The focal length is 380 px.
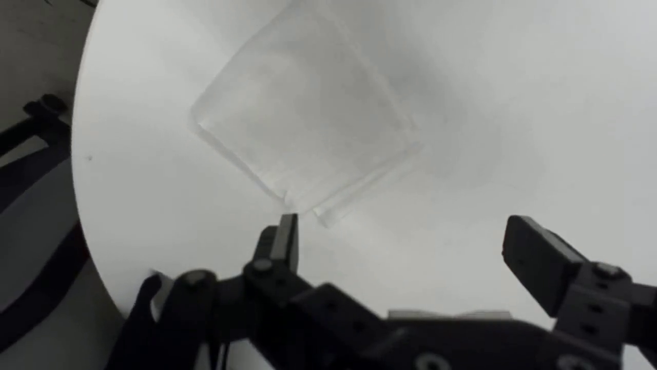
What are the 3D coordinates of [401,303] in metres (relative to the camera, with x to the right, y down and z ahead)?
(0.094, 0.155, 0.497)

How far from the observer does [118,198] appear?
38.5cm

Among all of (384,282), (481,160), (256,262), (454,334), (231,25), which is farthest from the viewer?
(384,282)

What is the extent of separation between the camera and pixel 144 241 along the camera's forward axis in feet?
1.357

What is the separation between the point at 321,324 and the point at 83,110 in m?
0.348

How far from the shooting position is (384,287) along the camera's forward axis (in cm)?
47.9

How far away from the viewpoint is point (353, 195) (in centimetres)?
40.4

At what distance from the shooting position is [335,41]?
323mm

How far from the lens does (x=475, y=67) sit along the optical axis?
0.343 meters

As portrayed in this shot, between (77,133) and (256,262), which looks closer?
(256,262)

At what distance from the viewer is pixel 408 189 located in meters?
0.406

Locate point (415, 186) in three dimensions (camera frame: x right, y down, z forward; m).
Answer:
(0.091, 0.000, 0.405)

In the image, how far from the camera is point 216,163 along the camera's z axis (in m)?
0.373

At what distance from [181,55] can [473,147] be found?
0.949 ft

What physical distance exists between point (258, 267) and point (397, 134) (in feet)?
0.933

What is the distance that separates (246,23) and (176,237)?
238mm

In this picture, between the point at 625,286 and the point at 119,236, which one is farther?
the point at 119,236

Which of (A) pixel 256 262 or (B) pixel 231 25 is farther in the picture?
(B) pixel 231 25

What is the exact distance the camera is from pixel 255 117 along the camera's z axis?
351 mm

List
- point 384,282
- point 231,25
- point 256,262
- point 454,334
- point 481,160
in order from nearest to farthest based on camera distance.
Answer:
1. point 454,334
2. point 256,262
3. point 231,25
4. point 481,160
5. point 384,282

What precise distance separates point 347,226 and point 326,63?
18.0 cm

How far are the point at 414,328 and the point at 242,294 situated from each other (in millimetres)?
51

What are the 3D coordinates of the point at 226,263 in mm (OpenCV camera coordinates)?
(-122, 89, 438)
